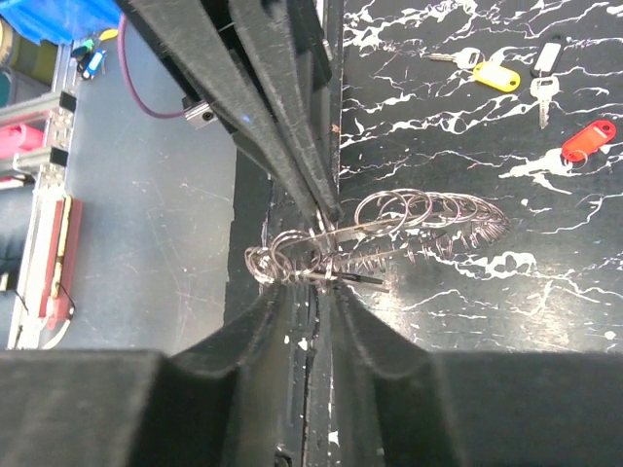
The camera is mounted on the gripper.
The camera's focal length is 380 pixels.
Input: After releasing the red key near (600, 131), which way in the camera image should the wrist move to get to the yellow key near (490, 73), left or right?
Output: left
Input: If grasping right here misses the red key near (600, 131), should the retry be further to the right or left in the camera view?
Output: right
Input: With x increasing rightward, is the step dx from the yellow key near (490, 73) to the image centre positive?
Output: no
